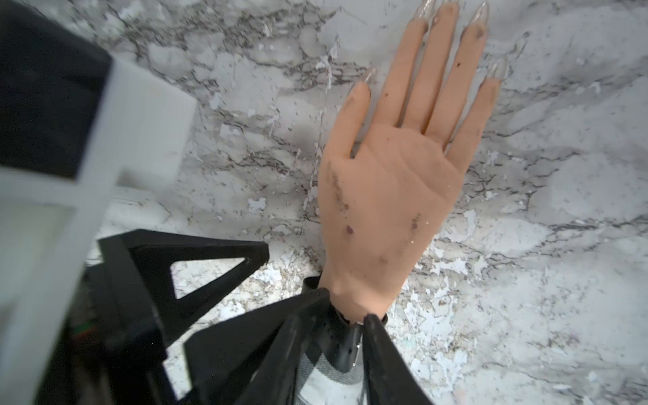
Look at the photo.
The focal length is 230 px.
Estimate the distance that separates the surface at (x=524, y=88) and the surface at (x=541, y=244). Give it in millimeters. 106
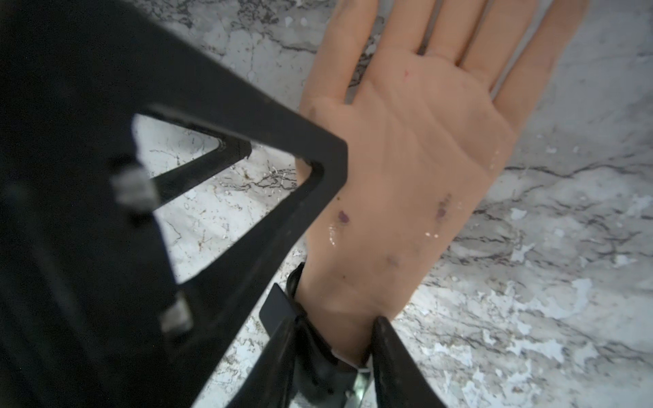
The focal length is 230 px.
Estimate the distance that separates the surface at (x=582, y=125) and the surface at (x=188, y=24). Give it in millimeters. 215
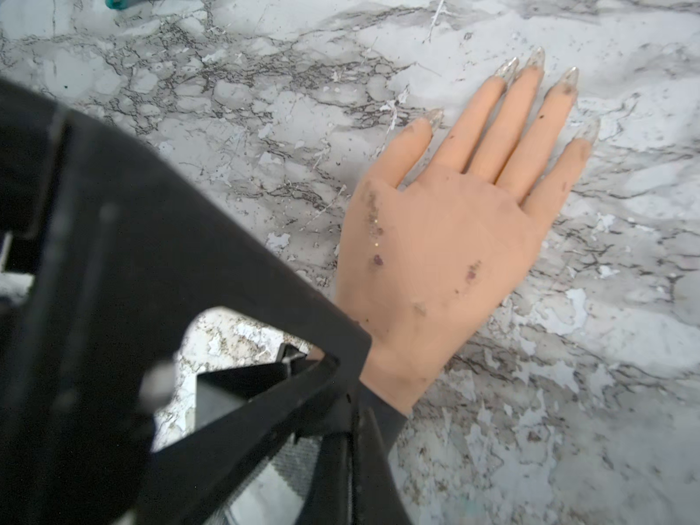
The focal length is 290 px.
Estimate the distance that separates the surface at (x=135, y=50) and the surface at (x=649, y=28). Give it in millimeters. 406
